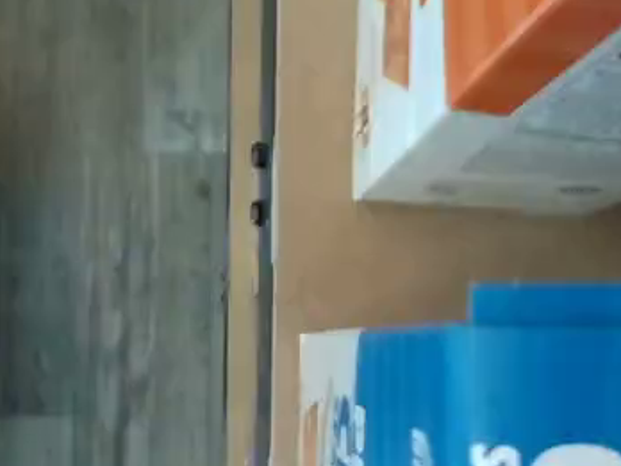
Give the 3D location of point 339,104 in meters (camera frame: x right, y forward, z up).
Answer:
(0.009, 0.327, 0.039)

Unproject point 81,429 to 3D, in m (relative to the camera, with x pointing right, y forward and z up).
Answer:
(-0.207, 1.009, -0.178)

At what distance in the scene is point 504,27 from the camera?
0.156 metres

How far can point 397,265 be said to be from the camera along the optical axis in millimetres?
322

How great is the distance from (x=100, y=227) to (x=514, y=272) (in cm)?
75.2

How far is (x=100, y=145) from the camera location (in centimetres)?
103.8

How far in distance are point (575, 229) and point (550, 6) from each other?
19.9 centimetres

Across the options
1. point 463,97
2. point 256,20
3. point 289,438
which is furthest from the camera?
point 256,20

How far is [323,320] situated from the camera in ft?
1.044

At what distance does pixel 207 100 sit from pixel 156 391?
0.921 ft

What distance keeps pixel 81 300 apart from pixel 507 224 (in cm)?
74.9

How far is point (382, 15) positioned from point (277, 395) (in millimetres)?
116

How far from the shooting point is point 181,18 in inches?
41.70

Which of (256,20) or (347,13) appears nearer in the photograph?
(347,13)

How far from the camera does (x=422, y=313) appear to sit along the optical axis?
1.055ft

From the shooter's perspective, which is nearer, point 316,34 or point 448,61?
point 448,61

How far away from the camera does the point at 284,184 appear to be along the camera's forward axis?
0.322m

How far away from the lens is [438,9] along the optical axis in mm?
202

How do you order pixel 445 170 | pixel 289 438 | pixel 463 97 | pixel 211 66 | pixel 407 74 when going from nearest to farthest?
pixel 463 97, pixel 407 74, pixel 445 170, pixel 289 438, pixel 211 66

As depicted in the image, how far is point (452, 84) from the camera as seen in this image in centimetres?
19.1

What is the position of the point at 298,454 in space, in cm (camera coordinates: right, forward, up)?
(-0.3, 30.5, -6.2)

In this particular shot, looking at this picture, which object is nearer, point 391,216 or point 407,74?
point 407,74

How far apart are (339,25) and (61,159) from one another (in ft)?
2.443
